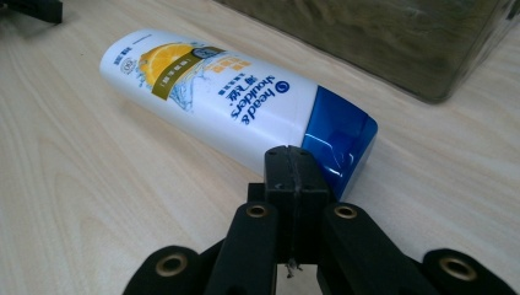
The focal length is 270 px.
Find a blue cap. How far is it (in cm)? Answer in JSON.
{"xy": [341, 128], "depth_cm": 9.3}
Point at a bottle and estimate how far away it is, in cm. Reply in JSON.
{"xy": [236, 101], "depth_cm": 12.8}
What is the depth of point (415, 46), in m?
0.130
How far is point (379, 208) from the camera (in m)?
0.123
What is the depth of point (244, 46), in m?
0.205
